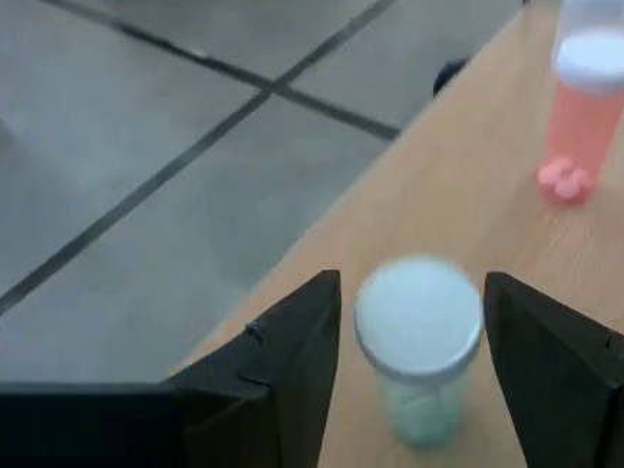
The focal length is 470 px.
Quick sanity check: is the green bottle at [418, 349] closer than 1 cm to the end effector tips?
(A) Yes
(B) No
B
